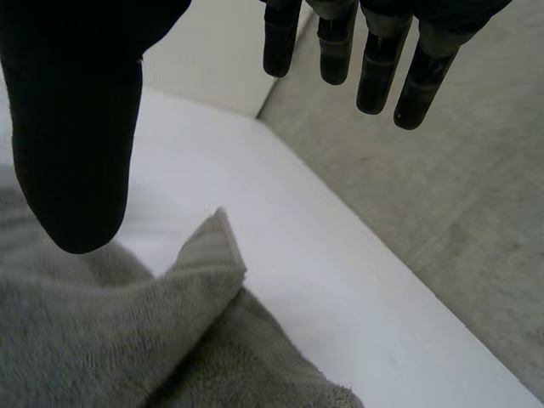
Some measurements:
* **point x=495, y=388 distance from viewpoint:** 47 centimetres
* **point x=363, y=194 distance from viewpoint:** 72 centimetres
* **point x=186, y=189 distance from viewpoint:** 47 centimetres
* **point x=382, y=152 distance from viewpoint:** 69 centimetres
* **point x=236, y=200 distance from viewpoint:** 51 centimetres
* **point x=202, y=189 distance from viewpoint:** 49 centimetres
